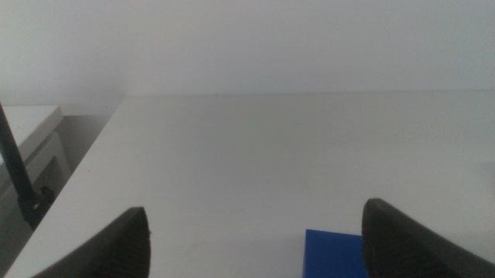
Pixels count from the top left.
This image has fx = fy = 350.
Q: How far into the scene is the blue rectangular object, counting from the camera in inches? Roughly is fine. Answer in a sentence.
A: I'd say 10 inches.
